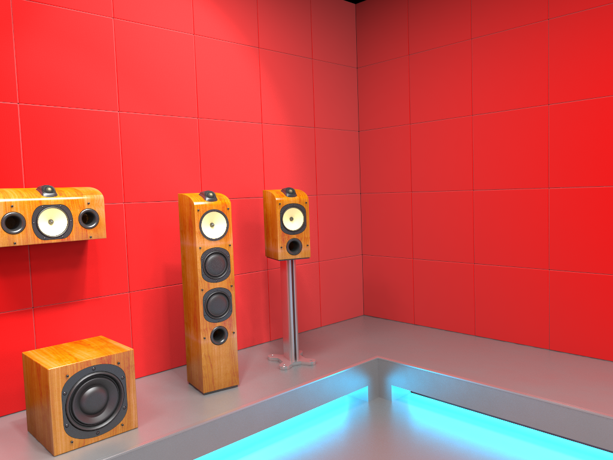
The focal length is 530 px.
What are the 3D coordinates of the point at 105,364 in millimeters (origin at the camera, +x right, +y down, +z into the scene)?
(-859, 573, 2264)

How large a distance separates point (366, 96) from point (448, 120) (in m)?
0.78

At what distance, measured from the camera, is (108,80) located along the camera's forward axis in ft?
9.39

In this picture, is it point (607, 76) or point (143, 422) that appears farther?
point (607, 76)

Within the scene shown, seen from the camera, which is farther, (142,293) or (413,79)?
(413,79)

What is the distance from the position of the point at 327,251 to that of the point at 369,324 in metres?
0.65

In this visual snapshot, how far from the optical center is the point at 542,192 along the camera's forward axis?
10.7 feet

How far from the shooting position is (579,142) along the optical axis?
10.1 feet

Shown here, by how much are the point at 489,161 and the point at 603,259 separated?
0.91 m

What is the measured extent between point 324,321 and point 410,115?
1672 millimetres

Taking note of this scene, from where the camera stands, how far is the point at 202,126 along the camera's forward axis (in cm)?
327

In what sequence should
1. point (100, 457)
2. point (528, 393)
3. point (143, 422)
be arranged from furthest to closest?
point (528, 393)
point (143, 422)
point (100, 457)

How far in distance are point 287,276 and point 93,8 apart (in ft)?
5.89

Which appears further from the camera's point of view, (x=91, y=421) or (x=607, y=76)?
(x=607, y=76)

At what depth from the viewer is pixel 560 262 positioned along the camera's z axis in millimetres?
3203

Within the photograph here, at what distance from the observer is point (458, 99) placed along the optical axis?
3614 mm

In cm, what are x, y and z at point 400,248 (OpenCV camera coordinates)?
(72, 14, 406)

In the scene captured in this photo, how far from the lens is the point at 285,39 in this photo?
12.2ft

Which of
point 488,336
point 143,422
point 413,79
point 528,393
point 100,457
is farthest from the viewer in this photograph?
point 413,79

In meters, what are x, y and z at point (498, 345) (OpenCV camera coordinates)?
(1.24, 0.74, 3.42)

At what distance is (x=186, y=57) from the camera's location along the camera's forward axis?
10.4ft

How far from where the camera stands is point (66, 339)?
9.01 feet

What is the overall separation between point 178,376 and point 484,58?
108 inches
